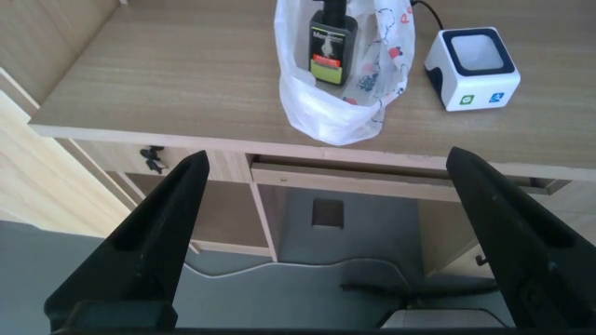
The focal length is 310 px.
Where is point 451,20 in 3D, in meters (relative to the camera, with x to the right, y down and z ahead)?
(0.301, -0.304, 0.608)

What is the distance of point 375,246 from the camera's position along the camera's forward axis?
3.639 ft

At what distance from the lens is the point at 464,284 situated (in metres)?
1.035

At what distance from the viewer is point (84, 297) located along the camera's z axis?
0.070 meters

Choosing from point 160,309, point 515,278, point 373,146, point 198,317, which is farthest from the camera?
point 198,317

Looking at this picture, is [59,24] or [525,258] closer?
[525,258]

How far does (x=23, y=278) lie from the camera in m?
1.071

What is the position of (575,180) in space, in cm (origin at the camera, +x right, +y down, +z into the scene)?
(39.3, 0.8, 43.8)

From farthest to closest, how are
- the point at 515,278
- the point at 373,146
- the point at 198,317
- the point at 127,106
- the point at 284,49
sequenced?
the point at 198,317 → the point at 127,106 → the point at 373,146 → the point at 284,49 → the point at 515,278

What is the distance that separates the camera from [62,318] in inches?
2.67

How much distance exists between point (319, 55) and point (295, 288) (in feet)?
2.634

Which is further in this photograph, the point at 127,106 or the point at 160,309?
the point at 127,106

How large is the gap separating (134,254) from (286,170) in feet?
1.524

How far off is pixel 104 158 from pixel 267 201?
350mm

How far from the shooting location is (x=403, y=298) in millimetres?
1017

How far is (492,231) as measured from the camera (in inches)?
3.94

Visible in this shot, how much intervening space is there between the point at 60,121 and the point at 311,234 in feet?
2.753

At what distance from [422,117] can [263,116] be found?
0.242 metres

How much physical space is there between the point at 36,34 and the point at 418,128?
0.613 metres

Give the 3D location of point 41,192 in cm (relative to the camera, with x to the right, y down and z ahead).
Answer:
(-64.4, 4.4, 76.8)

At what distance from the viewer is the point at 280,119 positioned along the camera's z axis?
465 mm

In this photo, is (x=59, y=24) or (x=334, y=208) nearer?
(x=59, y=24)

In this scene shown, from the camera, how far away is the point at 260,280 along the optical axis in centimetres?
105.0
